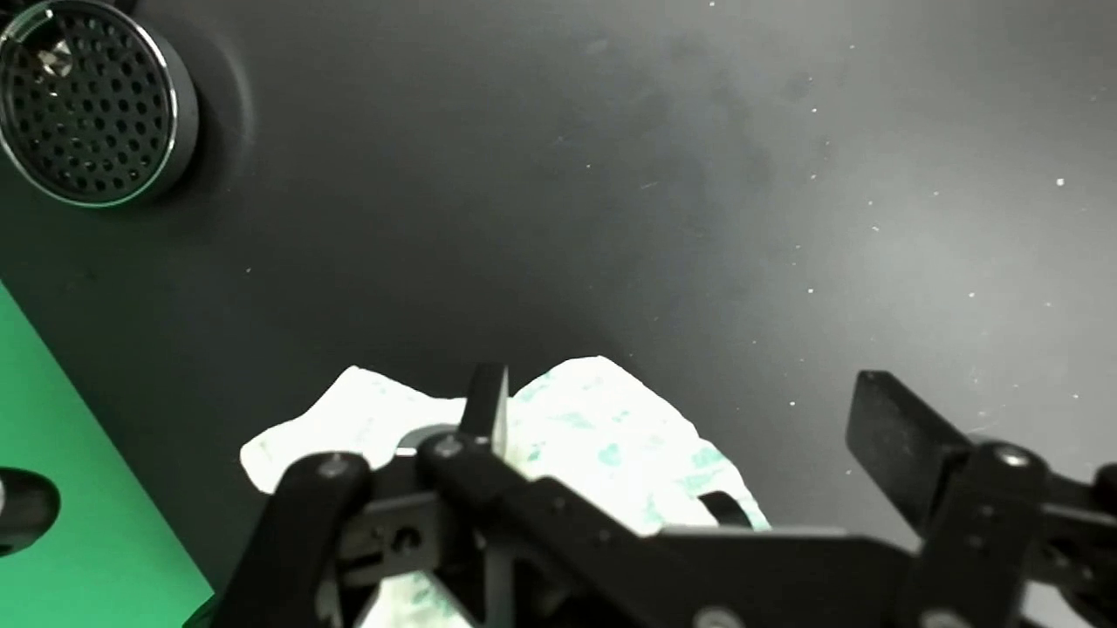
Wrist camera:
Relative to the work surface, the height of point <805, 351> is 0 millimeters.
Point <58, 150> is 29 millimeters above the work surface.
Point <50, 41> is 32 millimeters above the work surface.
